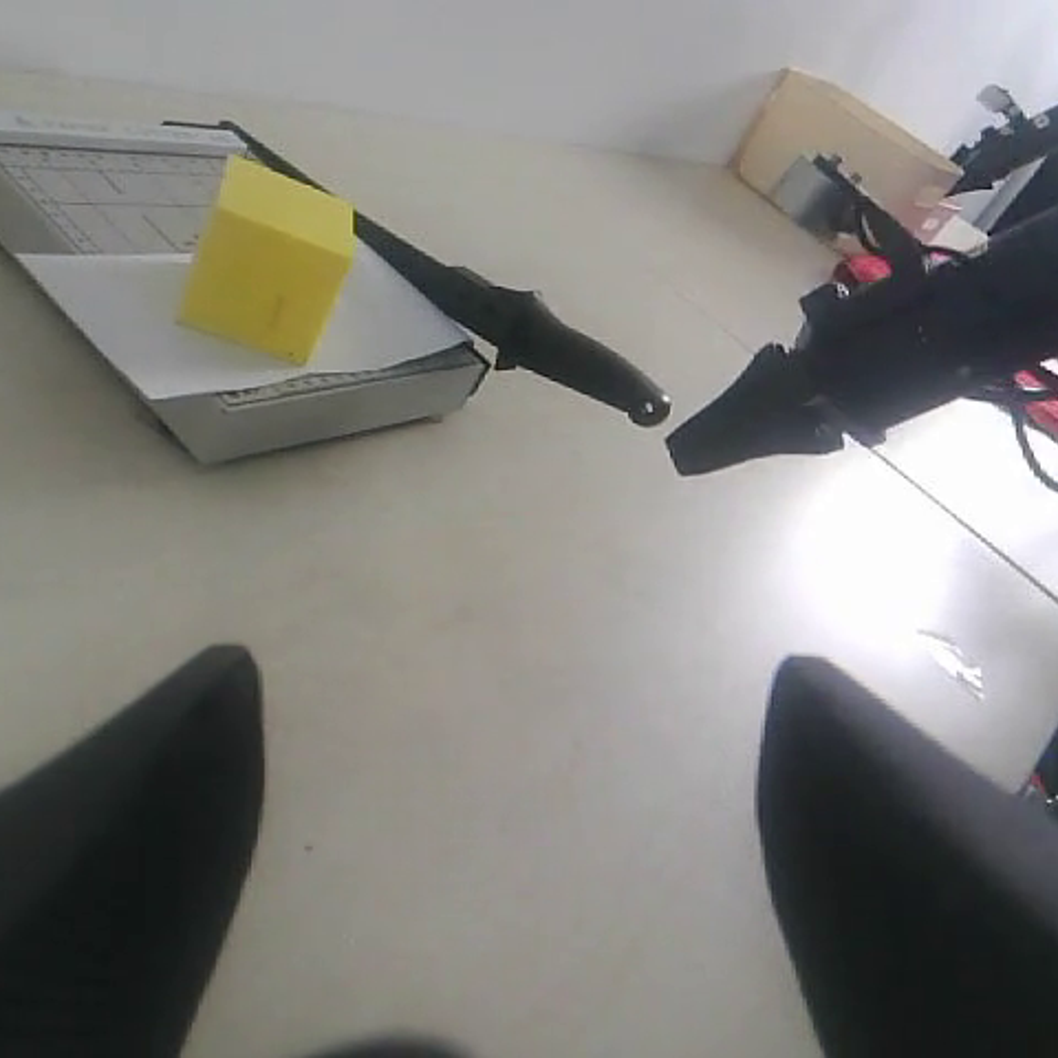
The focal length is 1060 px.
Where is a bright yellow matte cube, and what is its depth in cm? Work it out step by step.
Location: (276, 247)
Opposite edges: (241, 343), (300, 183)
Size in the image = √((300 − 241)² + (343 − 183)²) = 171 px
Actual size ≈ 7.9 cm
Depth = focal length × actual size / size in the image = 1060 × 7.9 / 171 = 49.0 cm
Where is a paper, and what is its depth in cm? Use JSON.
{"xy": [120, 298], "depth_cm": 46.6}
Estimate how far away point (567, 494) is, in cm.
58.9
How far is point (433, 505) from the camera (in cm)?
52.3
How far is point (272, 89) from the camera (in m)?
0.82
